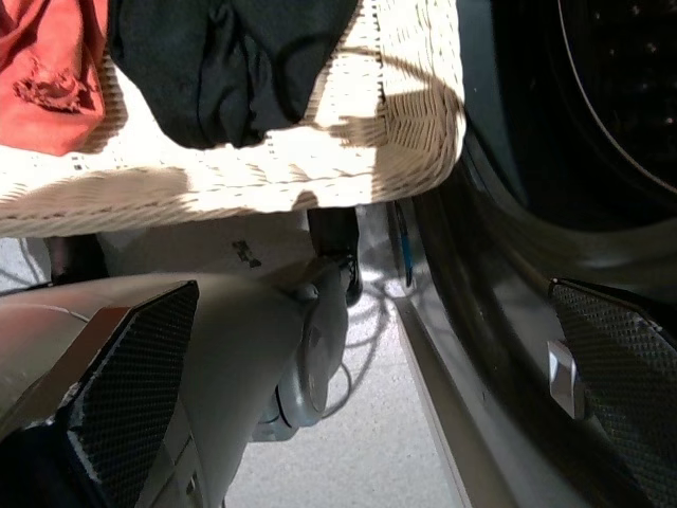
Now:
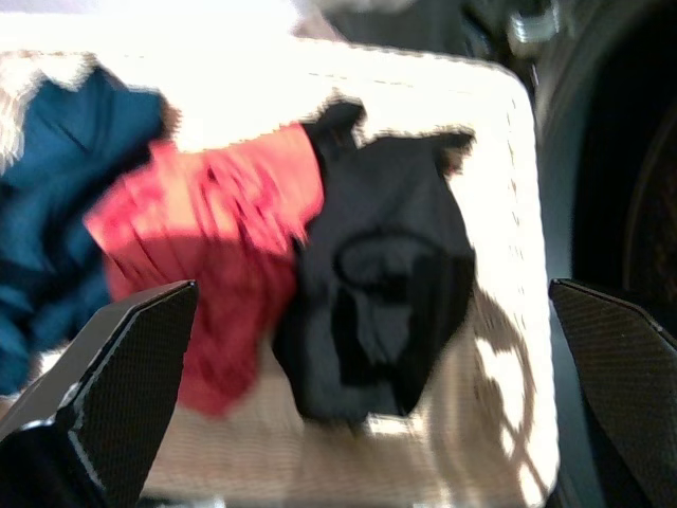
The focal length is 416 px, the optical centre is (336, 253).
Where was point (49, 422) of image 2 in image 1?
on the gripper
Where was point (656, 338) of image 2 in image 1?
on the gripper
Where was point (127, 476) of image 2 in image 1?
on the gripper
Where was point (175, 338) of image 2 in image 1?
on the gripper
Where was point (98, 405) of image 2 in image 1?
on the gripper
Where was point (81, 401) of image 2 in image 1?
on the gripper
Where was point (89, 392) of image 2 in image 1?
on the gripper
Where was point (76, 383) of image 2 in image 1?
on the gripper
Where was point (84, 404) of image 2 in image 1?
on the gripper
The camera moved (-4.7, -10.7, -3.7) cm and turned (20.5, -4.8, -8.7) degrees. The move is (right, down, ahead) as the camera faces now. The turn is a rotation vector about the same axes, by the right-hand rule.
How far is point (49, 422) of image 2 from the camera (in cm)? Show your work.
In image 1: it moves with the camera, so can't triangulate
Depth ≈ 5.6 cm
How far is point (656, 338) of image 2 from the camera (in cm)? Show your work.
In image 1: it moves with the camera, so can't triangulate
Depth ≈ 7.1 cm
